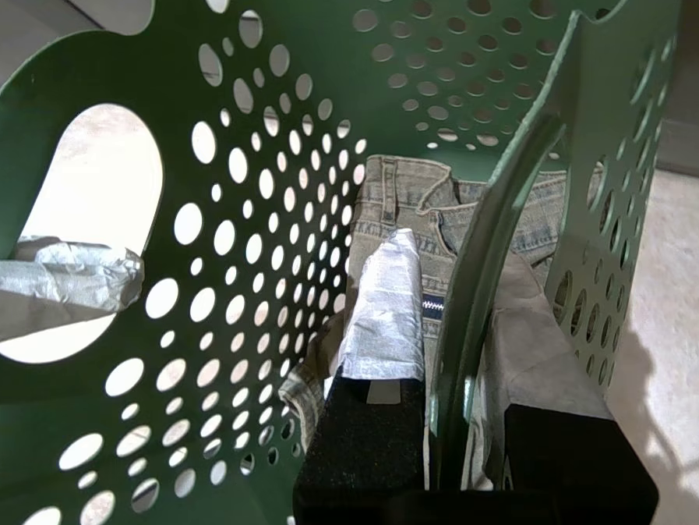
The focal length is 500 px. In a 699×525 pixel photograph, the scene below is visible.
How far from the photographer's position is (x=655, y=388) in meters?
0.639

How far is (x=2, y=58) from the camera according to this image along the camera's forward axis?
867 millimetres

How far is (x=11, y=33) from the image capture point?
31.19 inches

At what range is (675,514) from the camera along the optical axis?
589mm

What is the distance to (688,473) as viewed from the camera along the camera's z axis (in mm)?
598

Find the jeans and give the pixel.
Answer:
(407, 196)

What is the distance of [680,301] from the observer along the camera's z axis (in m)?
0.653

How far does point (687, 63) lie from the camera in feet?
1.274

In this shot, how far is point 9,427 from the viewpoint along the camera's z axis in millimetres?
177
